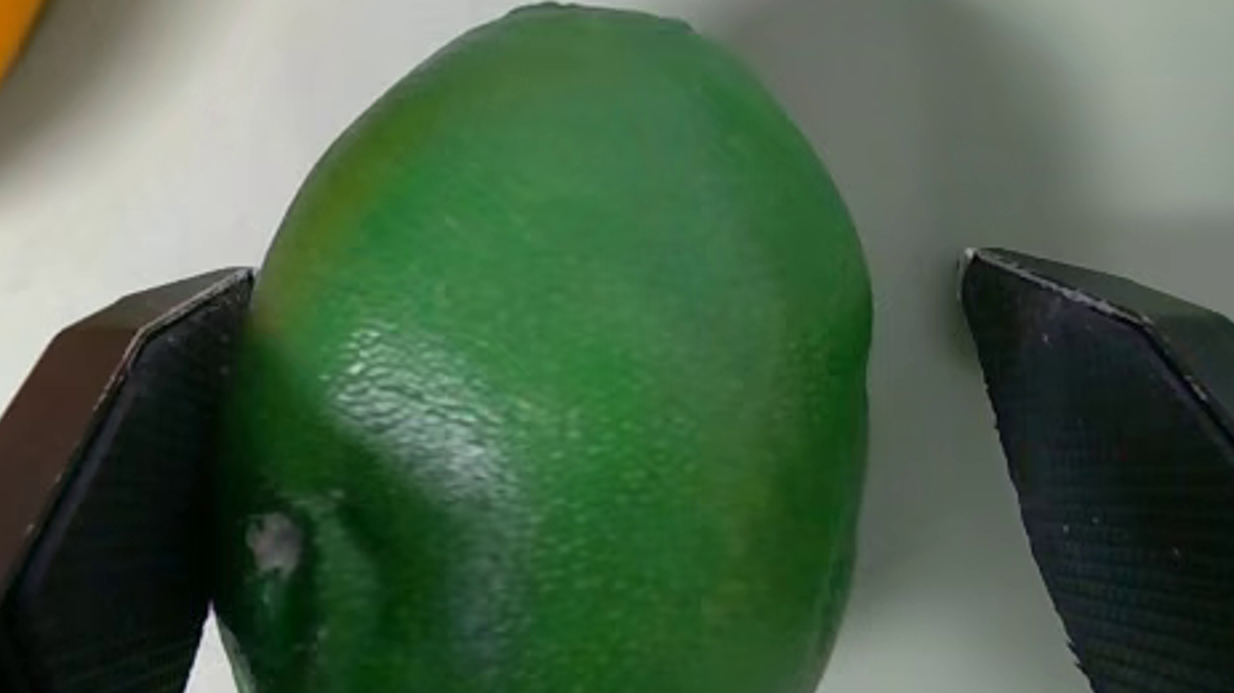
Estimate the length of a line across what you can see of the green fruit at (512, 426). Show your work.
Physical size ~ 4.8 cm
Endpoints: (225, 421), (865, 434)
Size in the image = sqrt((865 - 225)**2 + (434 - 421)**2) = 640 px
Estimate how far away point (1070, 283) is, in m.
0.084
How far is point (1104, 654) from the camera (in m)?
0.078
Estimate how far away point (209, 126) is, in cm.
13.9
